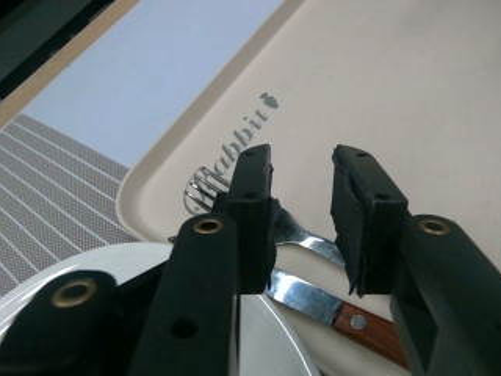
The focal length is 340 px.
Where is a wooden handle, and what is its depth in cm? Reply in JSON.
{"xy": [376, 334], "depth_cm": 13.7}
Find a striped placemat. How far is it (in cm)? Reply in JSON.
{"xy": [35, 187], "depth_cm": 26.8}
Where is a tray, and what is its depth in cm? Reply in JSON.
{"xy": [464, 90], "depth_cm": 20.1}
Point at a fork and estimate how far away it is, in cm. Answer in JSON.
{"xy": [290, 234], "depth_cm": 17.9}
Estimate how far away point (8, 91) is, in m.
1.408
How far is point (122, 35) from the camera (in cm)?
36.6
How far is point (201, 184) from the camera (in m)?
0.218
